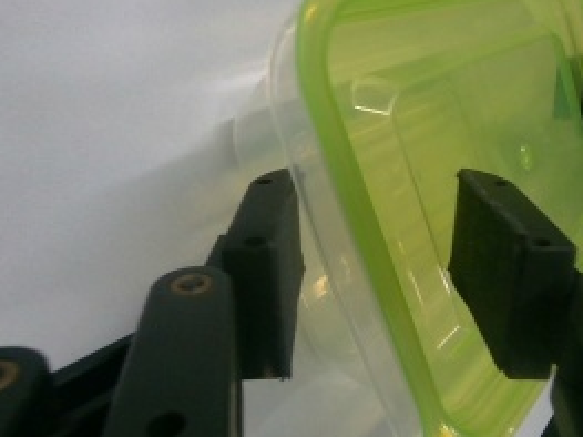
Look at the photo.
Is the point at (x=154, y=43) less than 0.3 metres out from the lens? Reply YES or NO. YES.
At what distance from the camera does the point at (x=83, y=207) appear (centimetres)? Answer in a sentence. The point at (x=83, y=207) has a depth from the camera of 11.6 centimetres.
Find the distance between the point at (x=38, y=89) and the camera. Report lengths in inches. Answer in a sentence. Seen from the camera, the point at (x=38, y=89) lies at a depth of 4.6 inches.
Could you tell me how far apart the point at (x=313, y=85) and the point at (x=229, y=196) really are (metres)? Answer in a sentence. A string stretched from the point at (x=313, y=85) to the point at (x=229, y=196) would measure 0.053 metres.
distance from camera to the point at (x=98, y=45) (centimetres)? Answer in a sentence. The point at (x=98, y=45) has a depth from the camera of 12.6 centimetres.
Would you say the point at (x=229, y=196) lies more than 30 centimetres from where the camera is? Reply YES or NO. NO.
